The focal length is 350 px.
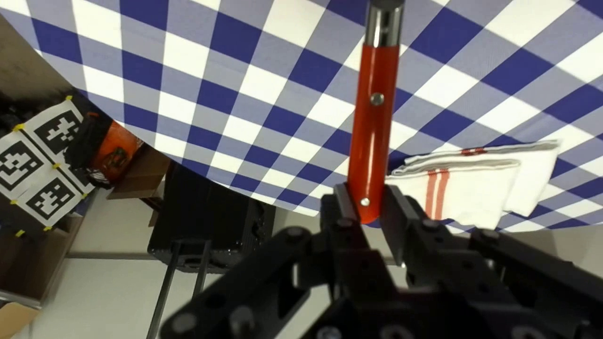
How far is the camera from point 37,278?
66.77 inches

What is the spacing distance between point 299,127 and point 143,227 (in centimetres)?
157.1

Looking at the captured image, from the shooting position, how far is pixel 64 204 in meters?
1.706

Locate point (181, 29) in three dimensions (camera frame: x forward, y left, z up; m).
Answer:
(0.312, 0.108, 0.126)

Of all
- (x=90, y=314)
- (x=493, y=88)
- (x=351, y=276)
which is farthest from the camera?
(x=90, y=314)

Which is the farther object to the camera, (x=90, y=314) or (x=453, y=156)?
(x=90, y=314)

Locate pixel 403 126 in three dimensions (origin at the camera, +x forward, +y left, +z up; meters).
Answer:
(0.384, -0.115, 0.048)

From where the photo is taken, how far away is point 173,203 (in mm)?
1312

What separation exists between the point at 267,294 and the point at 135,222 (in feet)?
6.141

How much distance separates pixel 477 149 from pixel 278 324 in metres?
0.368

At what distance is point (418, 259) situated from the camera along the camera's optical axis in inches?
4.91

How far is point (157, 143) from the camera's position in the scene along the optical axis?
0.476 m

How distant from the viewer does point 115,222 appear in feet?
5.893

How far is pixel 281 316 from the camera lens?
10.9cm

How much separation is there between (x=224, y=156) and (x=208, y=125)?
6.5cm

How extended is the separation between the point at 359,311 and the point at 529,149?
0.386 meters

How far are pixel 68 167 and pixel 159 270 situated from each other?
0.652 m

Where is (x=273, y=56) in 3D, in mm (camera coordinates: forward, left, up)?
(325, 25, 107)

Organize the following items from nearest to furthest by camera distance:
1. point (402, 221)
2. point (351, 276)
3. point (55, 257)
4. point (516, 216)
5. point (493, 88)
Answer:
1. point (351, 276)
2. point (402, 221)
3. point (493, 88)
4. point (516, 216)
5. point (55, 257)

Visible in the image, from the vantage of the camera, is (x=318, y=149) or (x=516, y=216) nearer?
(x=318, y=149)

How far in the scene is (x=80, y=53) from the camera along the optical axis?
13.90 inches

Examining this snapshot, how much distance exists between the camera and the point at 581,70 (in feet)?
0.974

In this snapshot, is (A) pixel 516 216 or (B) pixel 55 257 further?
(B) pixel 55 257
